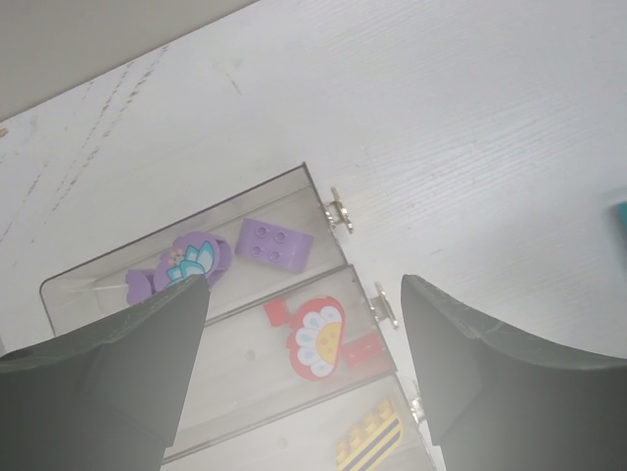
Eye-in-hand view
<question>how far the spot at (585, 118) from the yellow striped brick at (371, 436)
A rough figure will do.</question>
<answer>311 millimeters</answer>
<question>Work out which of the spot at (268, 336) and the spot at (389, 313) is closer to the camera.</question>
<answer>the spot at (389, 313)</answer>
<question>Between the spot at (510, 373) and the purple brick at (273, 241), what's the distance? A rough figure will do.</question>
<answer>259 millimeters</answer>
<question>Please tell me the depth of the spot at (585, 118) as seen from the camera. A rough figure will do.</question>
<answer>317 millimeters</answer>
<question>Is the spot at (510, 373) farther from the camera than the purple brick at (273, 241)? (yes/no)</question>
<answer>no</answer>
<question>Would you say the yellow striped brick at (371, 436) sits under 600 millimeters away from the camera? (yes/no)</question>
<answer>yes</answer>
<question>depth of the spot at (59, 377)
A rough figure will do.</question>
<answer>66 millimeters</answer>
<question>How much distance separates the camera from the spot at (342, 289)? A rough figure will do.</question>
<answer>327 millimeters</answer>
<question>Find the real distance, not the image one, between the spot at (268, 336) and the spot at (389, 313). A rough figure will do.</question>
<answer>111 millimeters</answer>
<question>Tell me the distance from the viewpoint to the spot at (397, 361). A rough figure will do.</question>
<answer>319 millimeters</answer>
